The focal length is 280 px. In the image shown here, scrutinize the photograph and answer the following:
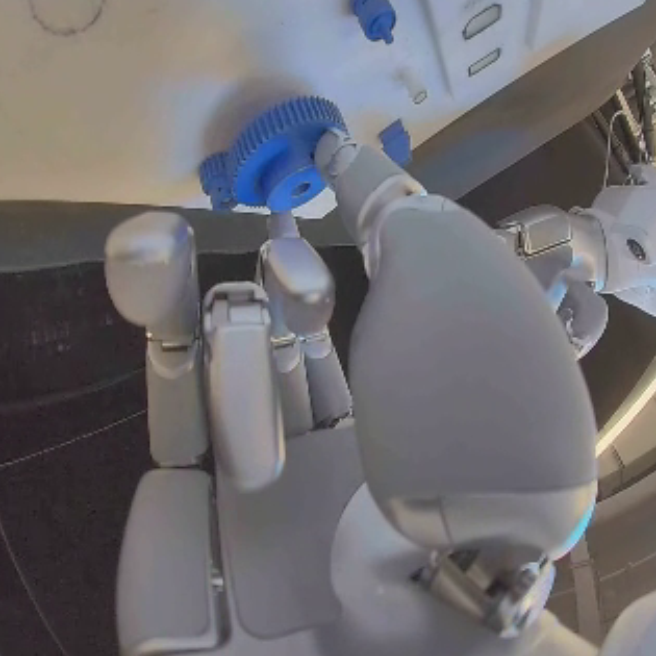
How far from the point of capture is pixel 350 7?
0.079m

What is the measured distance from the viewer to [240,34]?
0.075 meters

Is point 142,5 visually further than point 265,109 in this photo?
No

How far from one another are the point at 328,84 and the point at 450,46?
0.069 m

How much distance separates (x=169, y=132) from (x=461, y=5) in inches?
5.54

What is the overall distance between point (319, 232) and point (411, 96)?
8.47 inches

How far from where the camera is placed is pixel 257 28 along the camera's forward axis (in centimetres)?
7.6

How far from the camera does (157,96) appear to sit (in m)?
0.083

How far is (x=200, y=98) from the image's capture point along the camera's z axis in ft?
0.310

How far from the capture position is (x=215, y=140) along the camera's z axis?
122 millimetres

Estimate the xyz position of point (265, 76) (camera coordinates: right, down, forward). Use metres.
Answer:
(-0.029, -0.084, 0.099)

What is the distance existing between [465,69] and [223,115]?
142 mm

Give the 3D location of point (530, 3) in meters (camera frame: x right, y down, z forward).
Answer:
(0.111, -0.140, 0.083)

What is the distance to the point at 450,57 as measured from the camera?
0.113 m

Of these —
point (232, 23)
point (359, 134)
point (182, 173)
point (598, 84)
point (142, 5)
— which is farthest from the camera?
point (598, 84)

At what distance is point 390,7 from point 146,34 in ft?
0.281

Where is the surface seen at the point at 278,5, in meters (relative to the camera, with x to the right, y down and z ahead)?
(-0.021, -0.088, 0.070)

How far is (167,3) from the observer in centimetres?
5.4

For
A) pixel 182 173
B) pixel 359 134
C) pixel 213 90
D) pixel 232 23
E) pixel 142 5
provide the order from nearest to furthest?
pixel 142 5 → pixel 232 23 → pixel 213 90 → pixel 182 173 → pixel 359 134

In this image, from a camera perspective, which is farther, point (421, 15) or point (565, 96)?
point (565, 96)

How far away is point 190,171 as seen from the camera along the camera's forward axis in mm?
134

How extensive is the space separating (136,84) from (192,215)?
10.1cm

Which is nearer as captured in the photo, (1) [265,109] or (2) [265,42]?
(2) [265,42]
